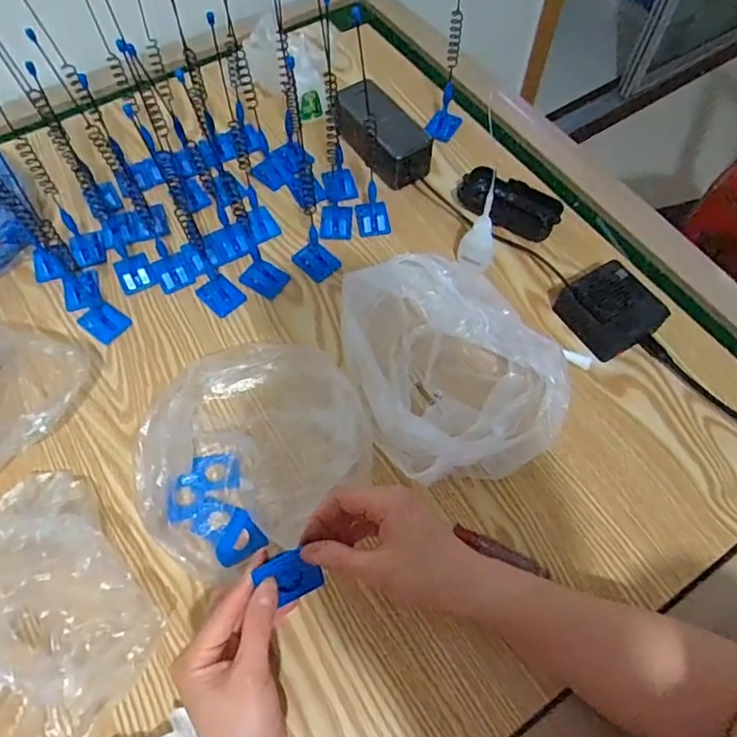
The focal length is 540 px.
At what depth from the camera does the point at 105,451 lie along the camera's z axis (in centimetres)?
47.9

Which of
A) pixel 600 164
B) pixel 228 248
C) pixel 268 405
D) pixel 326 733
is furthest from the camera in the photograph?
pixel 600 164

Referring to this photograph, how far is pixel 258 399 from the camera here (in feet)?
1.65

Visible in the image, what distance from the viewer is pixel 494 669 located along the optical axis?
39.9cm

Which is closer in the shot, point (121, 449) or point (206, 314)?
point (121, 449)

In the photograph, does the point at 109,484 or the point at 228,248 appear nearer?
the point at 109,484

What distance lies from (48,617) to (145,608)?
0.06m

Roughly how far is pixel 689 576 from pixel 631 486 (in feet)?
0.26

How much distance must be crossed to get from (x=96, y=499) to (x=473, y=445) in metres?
0.32

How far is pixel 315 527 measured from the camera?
362 millimetres

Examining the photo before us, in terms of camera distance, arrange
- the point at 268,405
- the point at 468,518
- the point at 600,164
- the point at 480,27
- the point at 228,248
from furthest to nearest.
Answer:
1. the point at 480,27
2. the point at 600,164
3. the point at 228,248
4. the point at 268,405
5. the point at 468,518

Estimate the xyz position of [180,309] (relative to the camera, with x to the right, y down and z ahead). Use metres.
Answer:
(-0.189, -0.060, 0.548)

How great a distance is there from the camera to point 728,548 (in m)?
0.44

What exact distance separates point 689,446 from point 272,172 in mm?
513

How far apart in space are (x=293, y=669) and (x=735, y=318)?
1.720 ft

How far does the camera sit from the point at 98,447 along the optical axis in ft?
1.58

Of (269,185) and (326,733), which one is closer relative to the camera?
(326,733)

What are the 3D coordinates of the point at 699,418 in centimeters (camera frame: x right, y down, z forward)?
(29.9, 4.5, 49.2)

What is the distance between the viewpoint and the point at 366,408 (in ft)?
1.54

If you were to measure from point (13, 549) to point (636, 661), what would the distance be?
436 millimetres

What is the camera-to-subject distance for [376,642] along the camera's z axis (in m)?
0.41

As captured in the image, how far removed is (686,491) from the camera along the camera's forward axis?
46.2cm

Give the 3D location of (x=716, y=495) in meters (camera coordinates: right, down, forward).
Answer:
(0.295, 0.108, 0.461)
